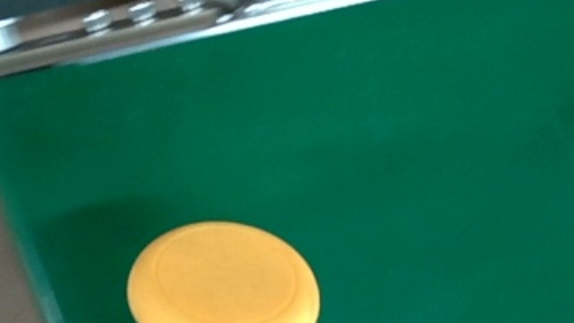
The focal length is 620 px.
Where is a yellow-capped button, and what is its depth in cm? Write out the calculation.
Pixel: (224, 295)
Edges: (128, 294), (318, 294)
Apparent span = 318 - 128 = 190 px
Physical span: about 3.8 cm
Depth = focal length * physical span / apparent span = 620 * 3.8 / 190 = 12.4 cm
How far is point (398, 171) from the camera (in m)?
0.210
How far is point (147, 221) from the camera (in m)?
0.199
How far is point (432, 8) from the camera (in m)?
0.194
